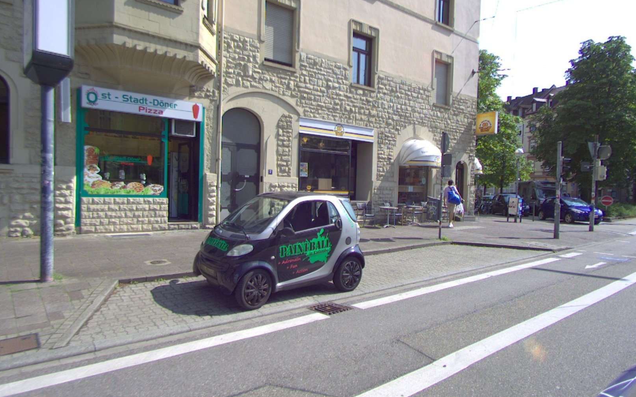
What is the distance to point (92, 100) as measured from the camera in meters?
9.14

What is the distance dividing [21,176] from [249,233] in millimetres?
6617

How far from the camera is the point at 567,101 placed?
109ft

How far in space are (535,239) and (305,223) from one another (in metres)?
9.82

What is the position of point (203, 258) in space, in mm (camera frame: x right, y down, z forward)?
(-1727, 862, 5803)

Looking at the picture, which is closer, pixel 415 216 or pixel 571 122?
pixel 415 216

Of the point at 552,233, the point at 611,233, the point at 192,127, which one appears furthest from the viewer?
the point at 611,233

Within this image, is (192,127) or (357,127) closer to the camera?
(192,127)

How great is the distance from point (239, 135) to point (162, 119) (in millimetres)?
2510

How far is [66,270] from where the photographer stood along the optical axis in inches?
233

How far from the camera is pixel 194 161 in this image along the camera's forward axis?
37.9 feet

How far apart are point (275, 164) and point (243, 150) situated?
1117 millimetres

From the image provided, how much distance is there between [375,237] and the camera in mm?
11210

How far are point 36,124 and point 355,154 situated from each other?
427 inches

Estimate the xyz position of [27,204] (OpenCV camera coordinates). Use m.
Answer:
(-6.60, 0.12, 8.59)

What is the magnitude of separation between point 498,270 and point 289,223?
5.09 meters

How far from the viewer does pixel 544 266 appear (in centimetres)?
904

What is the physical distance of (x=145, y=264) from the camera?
6.65 meters

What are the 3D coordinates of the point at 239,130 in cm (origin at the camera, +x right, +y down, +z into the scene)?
(-243, -204, 1210)

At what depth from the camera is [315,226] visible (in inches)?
232

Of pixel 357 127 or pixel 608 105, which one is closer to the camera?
pixel 357 127

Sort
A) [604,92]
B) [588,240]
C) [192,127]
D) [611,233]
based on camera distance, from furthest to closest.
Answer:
[604,92] → [611,233] → [588,240] → [192,127]

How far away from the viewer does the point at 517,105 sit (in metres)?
82.2
